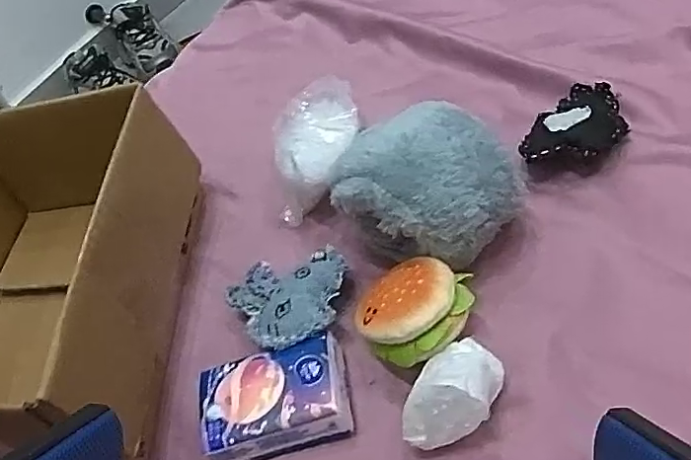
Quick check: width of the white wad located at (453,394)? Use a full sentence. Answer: The real width of the white wad located at (453,394) is roughly 3.3cm.
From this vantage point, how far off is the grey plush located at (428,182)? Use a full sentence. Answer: From where the picture was taken, the grey plush located at (428,182) is about 32.0cm away.
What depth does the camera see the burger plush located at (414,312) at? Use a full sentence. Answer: The burger plush located at (414,312) lies at roughly 31.4cm from the camera.
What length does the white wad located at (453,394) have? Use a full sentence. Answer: The maximum extent of the white wad located at (453,394) is roughly 5.0cm.
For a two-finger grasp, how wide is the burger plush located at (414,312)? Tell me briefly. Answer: For the burger plush located at (414,312), the width is 5.1cm.
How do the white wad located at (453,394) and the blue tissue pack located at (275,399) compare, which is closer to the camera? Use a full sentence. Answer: The nearer to the camera, of the white wad located at (453,394) and the blue tissue pack located at (275,399), is the white wad.
